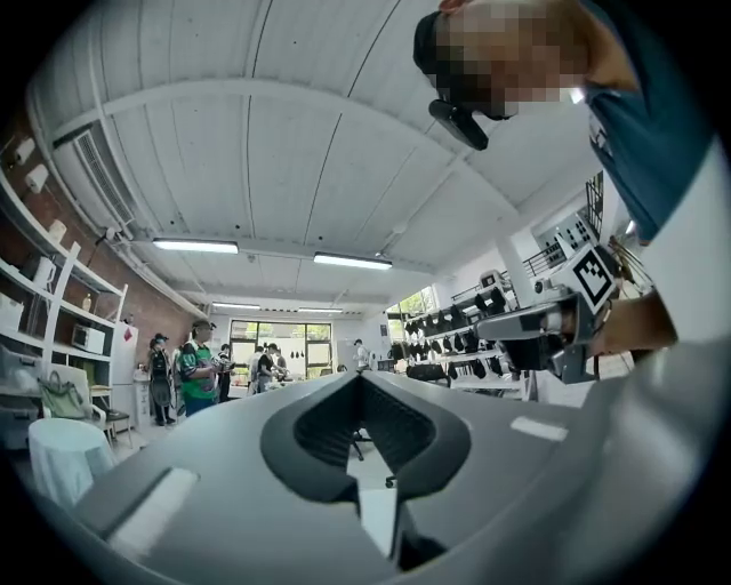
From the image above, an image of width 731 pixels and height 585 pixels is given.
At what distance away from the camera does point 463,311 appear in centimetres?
257.0

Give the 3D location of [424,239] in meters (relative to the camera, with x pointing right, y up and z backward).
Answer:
(1.063, 0.861, -2.780)

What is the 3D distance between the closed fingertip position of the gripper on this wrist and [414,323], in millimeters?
3474

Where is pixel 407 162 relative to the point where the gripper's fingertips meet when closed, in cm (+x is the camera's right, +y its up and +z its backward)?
(45.6, 135.7, -139.4)

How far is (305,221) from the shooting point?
7.012 feet

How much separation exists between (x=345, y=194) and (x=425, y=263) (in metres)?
2.376

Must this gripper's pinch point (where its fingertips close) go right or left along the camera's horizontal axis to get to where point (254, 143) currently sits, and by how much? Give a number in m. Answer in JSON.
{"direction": "left", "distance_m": 0.976}

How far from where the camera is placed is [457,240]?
112.10 inches

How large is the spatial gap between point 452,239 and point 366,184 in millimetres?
1936

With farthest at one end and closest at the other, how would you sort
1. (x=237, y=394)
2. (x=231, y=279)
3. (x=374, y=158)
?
(x=237, y=394) > (x=231, y=279) > (x=374, y=158)

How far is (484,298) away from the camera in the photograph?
216.4 centimetres

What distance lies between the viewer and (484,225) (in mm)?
2478

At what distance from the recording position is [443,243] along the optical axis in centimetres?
293.2

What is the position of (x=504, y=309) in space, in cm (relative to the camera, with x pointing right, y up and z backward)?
(181.6, -24.7, -182.9)

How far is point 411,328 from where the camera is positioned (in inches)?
134.19

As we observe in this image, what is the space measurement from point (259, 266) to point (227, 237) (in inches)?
37.41

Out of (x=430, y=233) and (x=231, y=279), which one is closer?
(x=430, y=233)

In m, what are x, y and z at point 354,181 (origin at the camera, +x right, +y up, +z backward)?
(-0.078, 1.173, -1.678)

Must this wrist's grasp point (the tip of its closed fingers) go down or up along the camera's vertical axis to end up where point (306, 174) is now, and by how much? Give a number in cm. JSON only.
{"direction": "up", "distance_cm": 123.7}

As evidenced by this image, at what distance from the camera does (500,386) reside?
1.656 metres

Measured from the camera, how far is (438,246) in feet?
9.807

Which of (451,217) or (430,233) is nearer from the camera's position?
(451,217)

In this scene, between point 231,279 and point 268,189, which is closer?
point 268,189

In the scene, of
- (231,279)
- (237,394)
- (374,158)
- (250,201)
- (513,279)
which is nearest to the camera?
(374,158)

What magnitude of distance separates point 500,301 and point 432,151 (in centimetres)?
189.6

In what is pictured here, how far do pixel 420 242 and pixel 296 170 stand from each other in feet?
7.267

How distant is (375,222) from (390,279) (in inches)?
79.15
